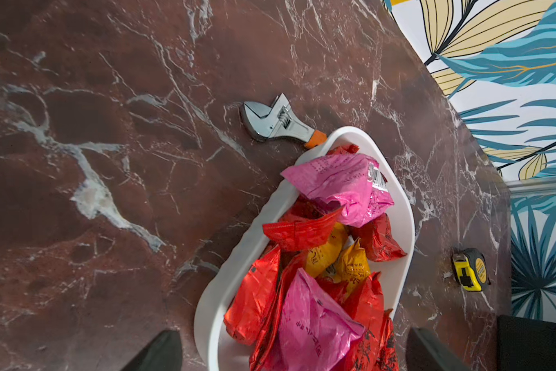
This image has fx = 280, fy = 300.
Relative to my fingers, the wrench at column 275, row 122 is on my left.
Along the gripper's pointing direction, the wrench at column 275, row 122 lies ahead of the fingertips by 210 mm.
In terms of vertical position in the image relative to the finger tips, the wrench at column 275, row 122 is further up.
